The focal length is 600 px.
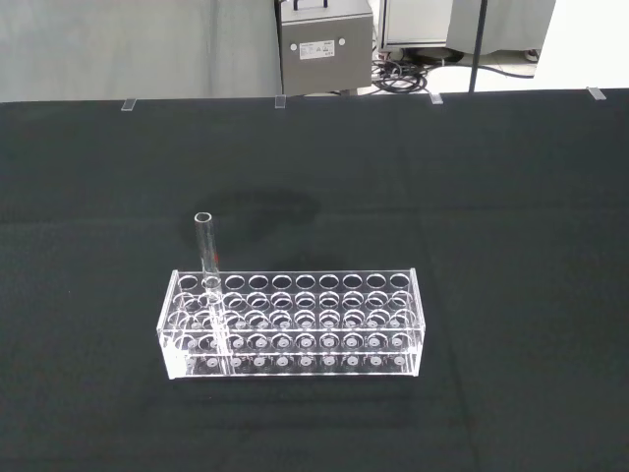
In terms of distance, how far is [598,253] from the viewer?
0.75 m

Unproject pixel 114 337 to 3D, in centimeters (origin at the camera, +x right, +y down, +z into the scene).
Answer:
(-21.6, 10.7, 64.3)

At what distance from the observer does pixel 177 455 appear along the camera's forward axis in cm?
53.9

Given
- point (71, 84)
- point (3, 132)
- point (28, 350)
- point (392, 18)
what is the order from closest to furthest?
point (28, 350) < point (3, 132) < point (71, 84) < point (392, 18)

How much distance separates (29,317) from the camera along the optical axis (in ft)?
2.19

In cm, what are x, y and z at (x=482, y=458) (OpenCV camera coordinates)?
(14.6, 19.7, 53.8)

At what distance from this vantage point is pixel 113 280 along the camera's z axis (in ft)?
2.33

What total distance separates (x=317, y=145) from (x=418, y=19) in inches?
71.07

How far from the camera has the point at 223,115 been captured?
1012mm

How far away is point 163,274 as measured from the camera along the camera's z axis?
71.7cm

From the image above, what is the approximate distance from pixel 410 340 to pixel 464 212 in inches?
11.19

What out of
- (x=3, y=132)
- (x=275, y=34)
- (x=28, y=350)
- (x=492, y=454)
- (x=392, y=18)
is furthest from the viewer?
(x=392, y=18)

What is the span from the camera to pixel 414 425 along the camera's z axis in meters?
0.56

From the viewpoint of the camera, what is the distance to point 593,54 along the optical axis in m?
1.83

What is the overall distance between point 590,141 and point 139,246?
0.70m

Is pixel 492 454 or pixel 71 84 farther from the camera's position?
pixel 71 84

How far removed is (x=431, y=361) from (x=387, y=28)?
2173 millimetres

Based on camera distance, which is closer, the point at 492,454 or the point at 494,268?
the point at 492,454

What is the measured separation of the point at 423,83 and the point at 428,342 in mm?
2100

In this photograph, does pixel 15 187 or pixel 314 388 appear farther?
pixel 15 187

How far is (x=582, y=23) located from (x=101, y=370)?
1763 millimetres

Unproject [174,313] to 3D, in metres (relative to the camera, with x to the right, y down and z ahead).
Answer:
(-0.140, 0.075, 0.589)

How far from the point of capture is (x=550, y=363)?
62.0 cm
